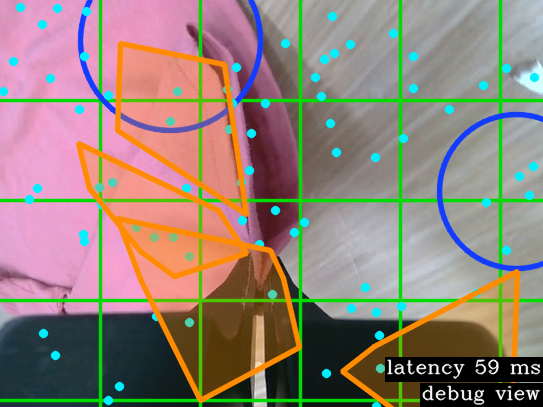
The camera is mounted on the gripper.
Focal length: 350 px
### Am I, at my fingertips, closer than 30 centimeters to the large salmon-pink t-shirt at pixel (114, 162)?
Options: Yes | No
Yes

